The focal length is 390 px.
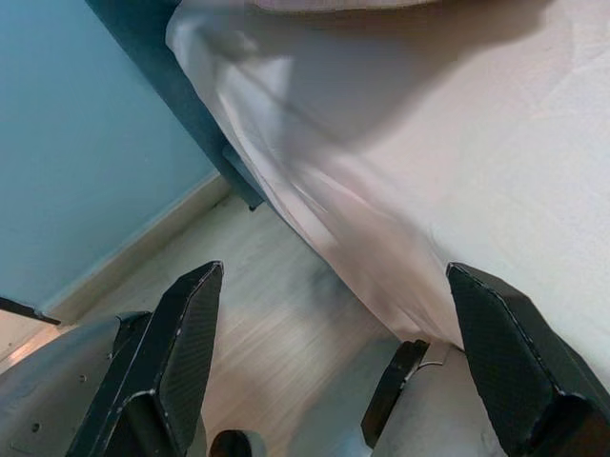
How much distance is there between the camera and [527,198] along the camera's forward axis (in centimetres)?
18.2

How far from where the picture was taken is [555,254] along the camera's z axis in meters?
0.16

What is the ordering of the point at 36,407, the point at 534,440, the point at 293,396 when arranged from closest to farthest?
the point at 534,440 < the point at 36,407 < the point at 293,396

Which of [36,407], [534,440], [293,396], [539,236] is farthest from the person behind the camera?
[293,396]

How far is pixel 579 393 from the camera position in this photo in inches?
2.56

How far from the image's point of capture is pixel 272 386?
67.1 centimetres

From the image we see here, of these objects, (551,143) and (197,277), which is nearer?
(197,277)

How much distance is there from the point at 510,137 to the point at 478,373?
154 mm

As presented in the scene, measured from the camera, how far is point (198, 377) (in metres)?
0.09

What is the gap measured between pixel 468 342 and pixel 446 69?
6.74 inches

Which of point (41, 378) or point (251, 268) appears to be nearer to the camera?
point (41, 378)

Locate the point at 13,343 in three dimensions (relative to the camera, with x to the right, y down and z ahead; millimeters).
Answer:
(-615, 250, 806)

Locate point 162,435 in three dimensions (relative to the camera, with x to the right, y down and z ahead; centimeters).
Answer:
(-2.7, 3.9, 7.1)

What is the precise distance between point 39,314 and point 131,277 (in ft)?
0.59

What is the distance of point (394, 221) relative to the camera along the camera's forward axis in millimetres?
210

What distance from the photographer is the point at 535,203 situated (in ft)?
0.59

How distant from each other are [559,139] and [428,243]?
0.279ft

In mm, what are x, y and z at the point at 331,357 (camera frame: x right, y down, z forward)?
(43, 229, 662)

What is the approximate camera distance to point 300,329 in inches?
27.74

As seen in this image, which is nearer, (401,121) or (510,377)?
(510,377)

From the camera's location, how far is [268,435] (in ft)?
2.10

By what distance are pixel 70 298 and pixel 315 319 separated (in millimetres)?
509

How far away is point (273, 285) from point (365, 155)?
0.59 m
